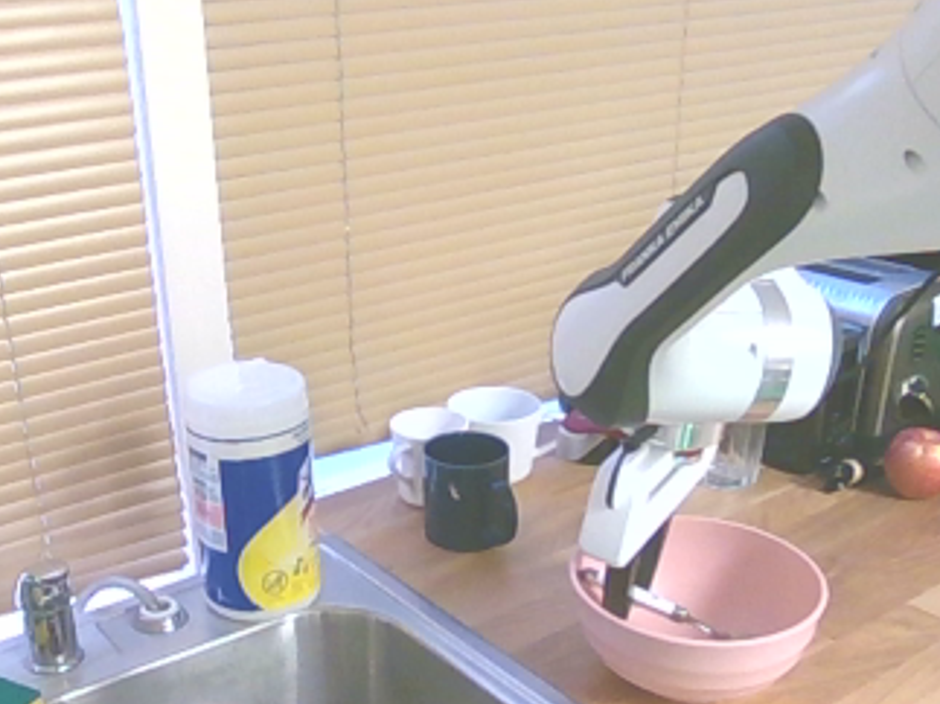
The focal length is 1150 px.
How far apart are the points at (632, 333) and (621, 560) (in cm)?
21.8
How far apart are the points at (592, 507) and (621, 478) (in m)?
0.031
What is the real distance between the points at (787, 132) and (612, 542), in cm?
34.3
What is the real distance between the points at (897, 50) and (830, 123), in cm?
4.1
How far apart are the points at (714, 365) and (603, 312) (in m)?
0.076
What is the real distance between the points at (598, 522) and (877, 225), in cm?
32.5
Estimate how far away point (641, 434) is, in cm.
82.0
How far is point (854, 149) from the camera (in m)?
0.536
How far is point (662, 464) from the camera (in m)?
0.831
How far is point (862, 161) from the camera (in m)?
0.534
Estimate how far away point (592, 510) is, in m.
0.823
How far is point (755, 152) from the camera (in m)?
0.572
